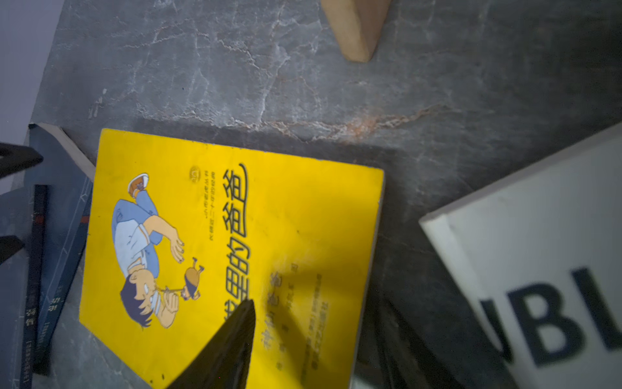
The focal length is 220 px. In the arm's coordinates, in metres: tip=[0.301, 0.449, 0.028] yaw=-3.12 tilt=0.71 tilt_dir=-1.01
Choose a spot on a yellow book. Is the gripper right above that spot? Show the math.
Yellow book: at (217, 226)
Spot straight below the gripper: (312, 312)
Offset right in the picture: about -0.053 m
Offset up in the picture: about 0.033 m
Picture right, in the arm's axes = (cos(yaw), sin(yaw)) = (cos(-3.12), sin(-3.12)) = (-1.000, -0.022)
Picture up, in the arm's axes = (-sin(yaw), cos(yaw)) = (0.022, -1.000)
Move = offset right * picture right + offset up * picture up = -0.053 * (-1.000, -0.022) + 0.033 * (0.022, -1.000) = (0.054, -0.032) m
New position = tip + move = (0.301, 0.449) + (0.054, -0.032) = (0.355, 0.417) m
Length of the move = sqrt(0.054^2 + (-0.032)^2) = 0.063 m
Lined up (within 0.02 m)? 0.063 >= 0.02, so no
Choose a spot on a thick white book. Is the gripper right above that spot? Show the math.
Thick white book: at (525, 241)
Spot straight below the gripper: (312, 312)
Offset right in the picture: about 0.066 m
Offset up in the picture: about 0.032 m
Picture right, in the arm's axes = (cos(yaw), sin(yaw)) = (cos(-3.12), sin(-3.12)) = (-1.000, -0.022)
Picture up, in the arm's axes = (-sin(yaw), cos(yaw)) = (0.022, -1.000)
Move = offset right * picture right + offset up * picture up = 0.066 * (-1.000, -0.022) + 0.032 * (0.022, -1.000) = (-0.065, -0.033) m
New position = tip + move = (0.301, 0.449) + (-0.065, -0.033) = (0.236, 0.416) m
Length of the move = sqrt((-0.065)^2 + (-0.033)^2) = 0.073 m
Lined up (within 0.02 m)? 0.073 >= 0.02, so no
